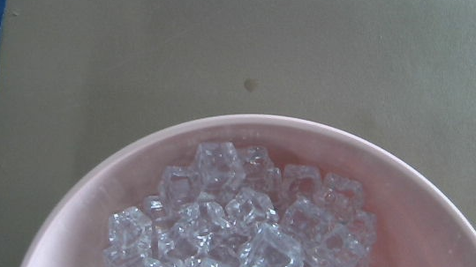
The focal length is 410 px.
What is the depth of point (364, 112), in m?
0.254
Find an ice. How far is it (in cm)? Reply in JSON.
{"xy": [129, 225], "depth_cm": 22.1}
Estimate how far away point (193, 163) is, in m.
0.214
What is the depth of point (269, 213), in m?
0.213
